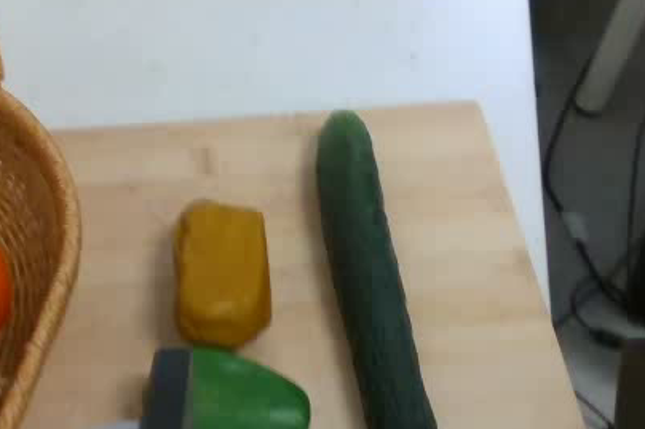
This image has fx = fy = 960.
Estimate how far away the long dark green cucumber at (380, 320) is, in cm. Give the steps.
Physical span ≈ 3.4 cm
Edge pixels: (346, 330), (407, 314)
Span in the image = √((407 − 346)² + (330 − 314)²) = 63 px
Distance from the camera = focal length × physical span / span in the image = 960 × 3.4 / 63 = 51.8 cm
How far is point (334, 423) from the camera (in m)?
0.524
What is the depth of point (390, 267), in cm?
54.0
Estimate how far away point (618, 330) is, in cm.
123.4
